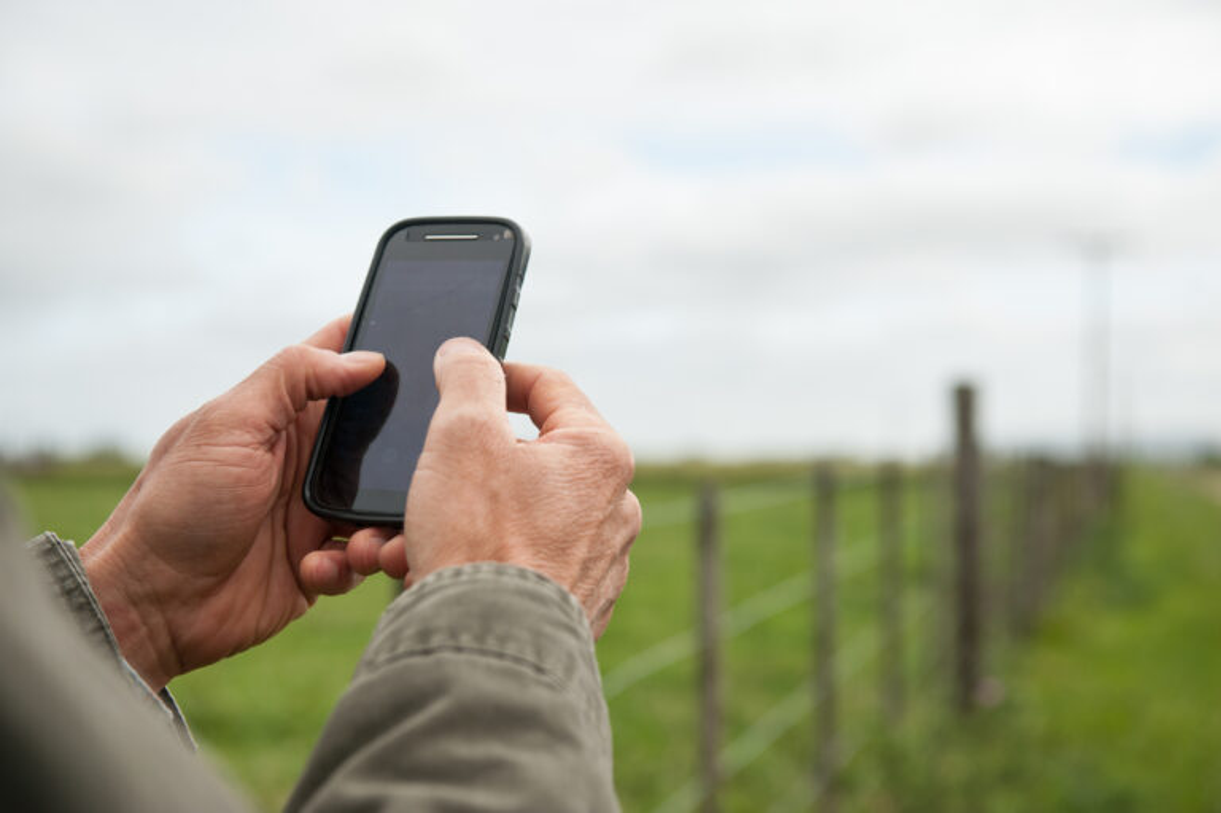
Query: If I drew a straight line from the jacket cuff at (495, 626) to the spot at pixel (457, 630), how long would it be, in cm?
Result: 1.8 centimetres.
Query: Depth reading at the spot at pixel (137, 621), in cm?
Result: 108.8 centimetres.
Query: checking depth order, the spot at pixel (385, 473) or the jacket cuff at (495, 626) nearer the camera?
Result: The jacket cuff at (495, 626).
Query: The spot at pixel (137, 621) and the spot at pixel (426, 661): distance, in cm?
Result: 37.1 centimetres.
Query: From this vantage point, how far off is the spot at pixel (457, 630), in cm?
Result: 79.4 centimetres.
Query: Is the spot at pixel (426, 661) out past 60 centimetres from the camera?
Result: Yep.
